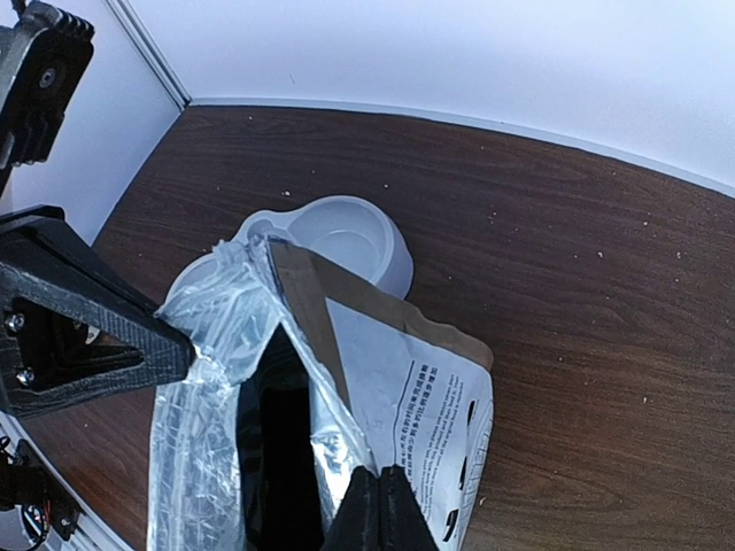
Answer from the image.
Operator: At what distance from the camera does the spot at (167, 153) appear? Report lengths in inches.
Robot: 25.2 in
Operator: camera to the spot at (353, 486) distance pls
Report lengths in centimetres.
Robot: 7.9 cm
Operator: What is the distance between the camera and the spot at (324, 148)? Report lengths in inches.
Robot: 21.7 in
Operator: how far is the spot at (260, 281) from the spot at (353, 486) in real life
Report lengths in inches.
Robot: 2.2 in
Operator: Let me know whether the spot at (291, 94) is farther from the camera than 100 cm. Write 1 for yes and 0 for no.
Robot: 0
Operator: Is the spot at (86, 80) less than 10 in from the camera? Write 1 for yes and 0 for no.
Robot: 0
